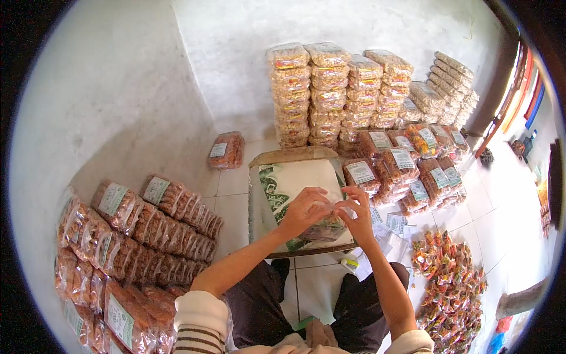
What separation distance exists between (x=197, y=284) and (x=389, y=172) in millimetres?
730

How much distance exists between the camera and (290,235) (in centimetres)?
38.0

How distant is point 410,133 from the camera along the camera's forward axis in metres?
0.752

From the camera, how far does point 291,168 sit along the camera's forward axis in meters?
0.762

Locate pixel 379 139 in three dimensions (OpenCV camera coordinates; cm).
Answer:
(44.2, -21.0, 75.1)

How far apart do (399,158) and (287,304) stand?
757 mm

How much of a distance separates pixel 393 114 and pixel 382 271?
0.763 meters

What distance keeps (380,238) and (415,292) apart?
343 mm

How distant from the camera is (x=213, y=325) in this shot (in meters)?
0.192

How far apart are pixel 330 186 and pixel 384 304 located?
0.490 metres

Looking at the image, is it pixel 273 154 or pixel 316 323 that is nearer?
pixel 316 323

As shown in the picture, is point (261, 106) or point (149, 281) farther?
point (261, 106)

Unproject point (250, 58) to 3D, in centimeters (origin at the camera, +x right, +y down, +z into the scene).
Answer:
(-17.4, -61.7, 71.8)

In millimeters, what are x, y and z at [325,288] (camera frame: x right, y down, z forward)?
(166, 434, 651)

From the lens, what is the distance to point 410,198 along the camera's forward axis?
70.7 cm

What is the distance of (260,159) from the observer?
76.3 centimetres

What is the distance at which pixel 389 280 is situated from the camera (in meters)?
0.290

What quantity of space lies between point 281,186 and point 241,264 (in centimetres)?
43.7

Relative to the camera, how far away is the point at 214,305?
0.720 ft

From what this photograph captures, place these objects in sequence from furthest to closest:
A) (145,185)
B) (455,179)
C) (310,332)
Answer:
1. (455,179)
2. (145,185)
3. (310,332)

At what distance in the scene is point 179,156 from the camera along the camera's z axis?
2.461 feet

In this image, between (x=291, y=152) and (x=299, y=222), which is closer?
(x=299, y=222)

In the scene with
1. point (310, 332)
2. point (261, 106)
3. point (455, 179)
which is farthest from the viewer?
point (261, 106)
